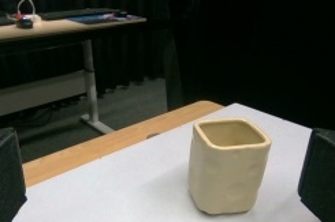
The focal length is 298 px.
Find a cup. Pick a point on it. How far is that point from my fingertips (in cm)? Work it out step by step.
Where the fingertips would meet: pixel (154, 140), depth ≈ 10.8 cm
Cup: pixel (228, 166), depth ≈ 35.3 cm
Ahead = object depth - fingertip depth = 35.3 - 10.8 = 24.5 cm
Right of the fingertips ≈ 10.0 cm
Down from the fingertips ≈ 2.1 cm
Straight-line distance = √(ahead² + right² + down²) = √(24.5² + 10.0² + 2.1²) = 26.5 cm
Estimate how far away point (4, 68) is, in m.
1.996
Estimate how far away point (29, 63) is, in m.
2.098
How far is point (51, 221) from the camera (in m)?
0.395
